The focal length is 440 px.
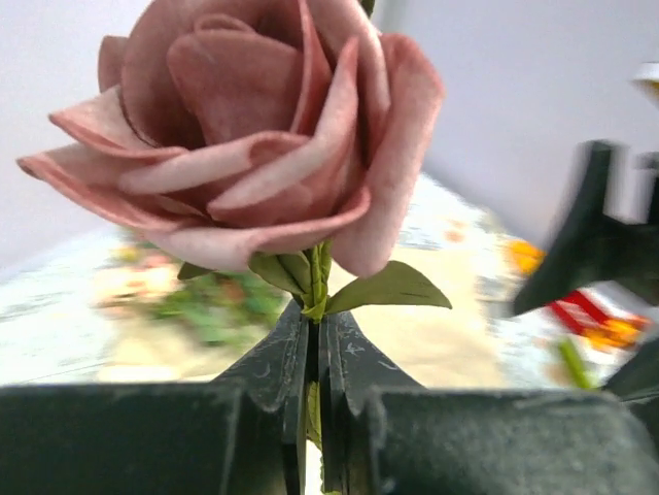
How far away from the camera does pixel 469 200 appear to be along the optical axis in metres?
0.95

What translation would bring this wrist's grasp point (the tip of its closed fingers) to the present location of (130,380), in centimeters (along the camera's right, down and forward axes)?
(-24.5, 14.4, 39.6)

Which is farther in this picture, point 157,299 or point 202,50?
point 157,299

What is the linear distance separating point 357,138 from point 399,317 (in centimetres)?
64.6

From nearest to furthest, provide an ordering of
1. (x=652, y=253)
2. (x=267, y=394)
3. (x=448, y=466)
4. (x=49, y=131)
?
(x=448, y=466)
(x=267, y=394)
(x=652, y=253)
(x=49, y=131)

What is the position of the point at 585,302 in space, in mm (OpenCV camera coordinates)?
(443, 95, 762)

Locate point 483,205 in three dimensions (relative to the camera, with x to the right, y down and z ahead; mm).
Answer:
(325, -88, 937)

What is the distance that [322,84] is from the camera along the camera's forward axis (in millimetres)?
81

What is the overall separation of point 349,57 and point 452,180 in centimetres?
93.0

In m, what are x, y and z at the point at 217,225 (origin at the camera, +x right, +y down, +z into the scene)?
(-0.022, -0.004, 0.086)

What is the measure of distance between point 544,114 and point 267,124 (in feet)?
2.68

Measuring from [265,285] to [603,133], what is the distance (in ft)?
1.96

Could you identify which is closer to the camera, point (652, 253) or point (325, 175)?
point (325, 175)

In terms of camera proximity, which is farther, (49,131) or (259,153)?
(49,131)

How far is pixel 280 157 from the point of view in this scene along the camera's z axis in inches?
3.10

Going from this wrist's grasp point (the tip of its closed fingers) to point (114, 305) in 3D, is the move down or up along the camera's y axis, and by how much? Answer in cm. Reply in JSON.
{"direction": "down", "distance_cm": 6.3}

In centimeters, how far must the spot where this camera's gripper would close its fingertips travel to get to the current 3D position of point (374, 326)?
55.2

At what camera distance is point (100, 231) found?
0.72 metres

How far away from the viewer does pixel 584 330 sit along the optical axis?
0.72 meters

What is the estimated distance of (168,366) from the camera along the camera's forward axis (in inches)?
22.89

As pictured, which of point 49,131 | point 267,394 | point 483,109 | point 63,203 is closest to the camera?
point 267,394

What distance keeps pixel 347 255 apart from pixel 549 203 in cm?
85.6

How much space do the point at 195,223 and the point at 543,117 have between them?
0.83 meters

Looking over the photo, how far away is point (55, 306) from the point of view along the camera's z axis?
625 millimetres

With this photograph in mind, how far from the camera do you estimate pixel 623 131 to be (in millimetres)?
697

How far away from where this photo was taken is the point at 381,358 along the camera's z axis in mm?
91

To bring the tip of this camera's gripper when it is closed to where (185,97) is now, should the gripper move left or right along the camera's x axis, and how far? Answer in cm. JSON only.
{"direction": "left", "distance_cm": 2.5}
